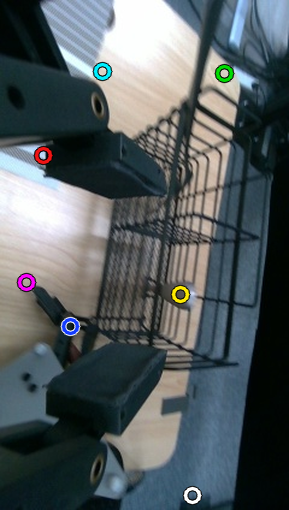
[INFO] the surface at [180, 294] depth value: 22.8 cm
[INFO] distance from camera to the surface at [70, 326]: 22.2 cm
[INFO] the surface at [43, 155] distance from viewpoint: 26.4 cm
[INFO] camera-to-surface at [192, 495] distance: 110.5 cm
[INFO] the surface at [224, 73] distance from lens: 41.2 cm
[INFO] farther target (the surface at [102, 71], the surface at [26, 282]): The surface at [102, 71]
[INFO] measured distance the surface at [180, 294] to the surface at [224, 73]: 38.5 cm
